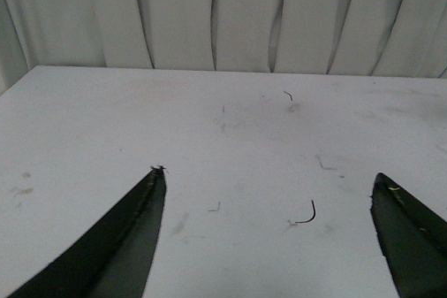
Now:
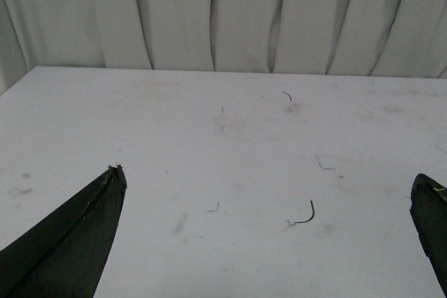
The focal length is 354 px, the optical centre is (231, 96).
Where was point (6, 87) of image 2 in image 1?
[7, 86]
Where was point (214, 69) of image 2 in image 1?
[215, 68]
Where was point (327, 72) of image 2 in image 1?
[328, 72]
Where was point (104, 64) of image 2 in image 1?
[105, 64]
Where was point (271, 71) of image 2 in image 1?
[272, 70]
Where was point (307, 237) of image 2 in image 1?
[308, 237]
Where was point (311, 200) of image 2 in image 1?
[312, 200]
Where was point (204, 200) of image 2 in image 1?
[205, 200]
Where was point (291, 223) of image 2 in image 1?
[292, 223]
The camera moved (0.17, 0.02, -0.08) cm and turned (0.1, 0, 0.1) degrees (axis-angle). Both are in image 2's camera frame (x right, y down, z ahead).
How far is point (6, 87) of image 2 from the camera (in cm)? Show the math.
Same point in image 1: (7, 86)
Lens distortion: small
With the camera's turn undone = (7, 86) rotated by (-0.1, 0, -0.1) degrees = (7, 87)
Shift in x = 7 − 6 = 1 px, too small to triangulate
Estimated depth ≈ 64.6 cm
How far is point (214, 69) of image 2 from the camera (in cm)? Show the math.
Same point in image 1: (215, 68)
Lens distortion: small
With the camera's turn undone = (215, 68) rotated by (-0.1, 0, -0.1) degrees = (215, 69)
Shift in x = 215 − 214 = 1 px, too small to triangulate
Estimated depth ≈ 71.2 cm
